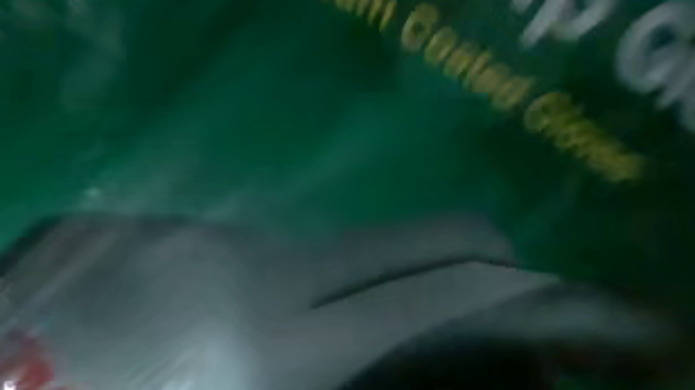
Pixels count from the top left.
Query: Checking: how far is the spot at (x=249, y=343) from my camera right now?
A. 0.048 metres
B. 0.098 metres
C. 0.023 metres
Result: B.
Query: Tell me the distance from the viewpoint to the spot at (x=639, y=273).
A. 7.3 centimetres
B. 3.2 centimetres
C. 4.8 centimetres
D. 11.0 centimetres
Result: D.
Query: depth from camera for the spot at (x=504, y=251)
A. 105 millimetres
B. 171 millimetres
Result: A.
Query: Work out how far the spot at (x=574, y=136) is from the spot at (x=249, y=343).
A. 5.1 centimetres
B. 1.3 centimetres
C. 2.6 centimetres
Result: A.
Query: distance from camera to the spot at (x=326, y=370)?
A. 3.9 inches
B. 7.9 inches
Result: A.
